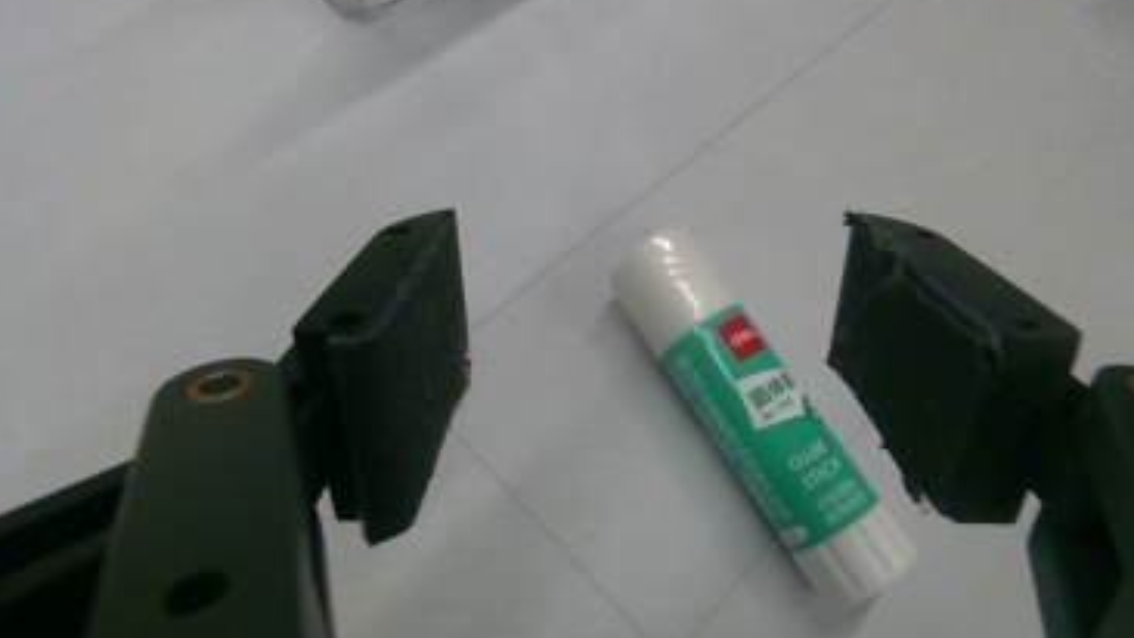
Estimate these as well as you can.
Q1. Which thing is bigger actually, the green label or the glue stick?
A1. glue stick

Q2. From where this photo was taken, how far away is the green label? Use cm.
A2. 15.1

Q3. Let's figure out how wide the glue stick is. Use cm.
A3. 2.3

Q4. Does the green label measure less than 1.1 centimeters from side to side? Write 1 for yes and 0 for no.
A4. 0

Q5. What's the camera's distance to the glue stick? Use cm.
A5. 14.9

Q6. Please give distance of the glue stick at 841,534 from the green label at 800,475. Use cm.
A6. 1.5

